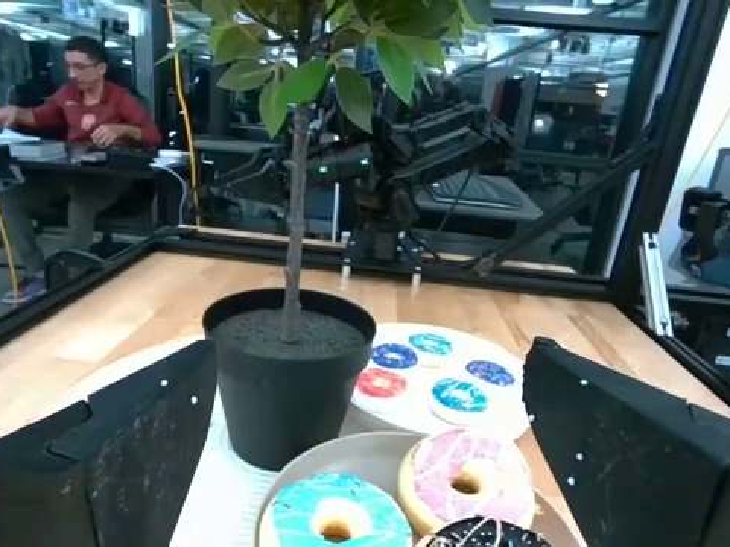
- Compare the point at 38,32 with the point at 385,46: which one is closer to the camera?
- The point at 385,46.
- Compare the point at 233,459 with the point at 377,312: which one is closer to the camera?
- The point at 233,459.
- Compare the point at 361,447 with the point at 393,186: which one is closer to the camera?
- The point at 361,447.
